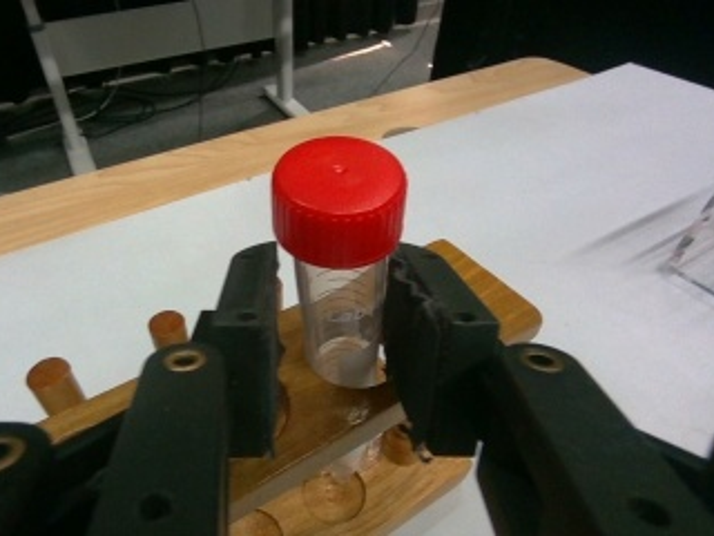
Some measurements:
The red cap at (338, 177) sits 70 mm from the camera.
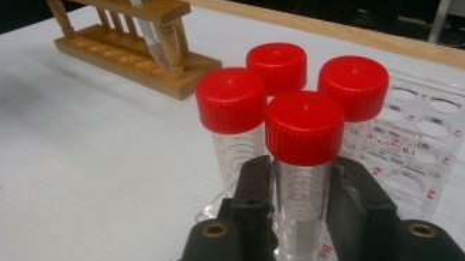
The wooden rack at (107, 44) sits 387 mm from the camera.
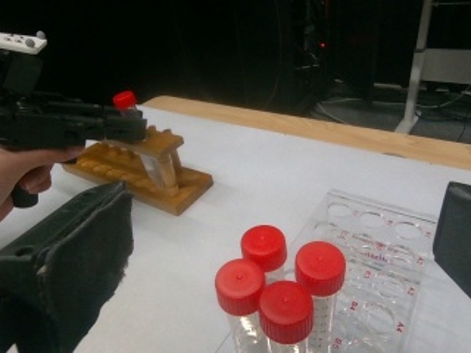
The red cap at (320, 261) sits 132 mm from the camera.
